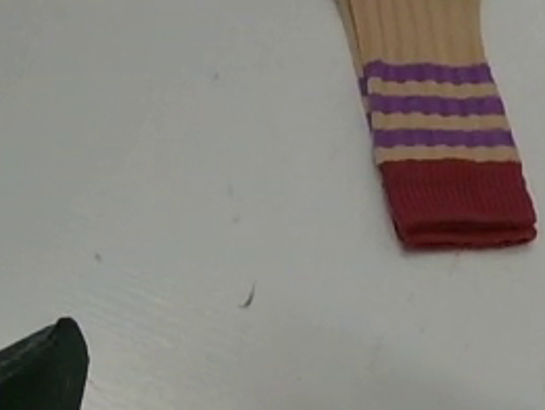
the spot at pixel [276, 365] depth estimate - 363 mm.
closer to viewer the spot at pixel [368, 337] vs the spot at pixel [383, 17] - The spot at pixel [368, 337].
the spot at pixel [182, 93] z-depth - 420 mm.
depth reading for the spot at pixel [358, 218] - 403 mm.
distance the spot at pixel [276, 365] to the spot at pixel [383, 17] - 203 mm.
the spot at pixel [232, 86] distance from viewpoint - 427 mm.
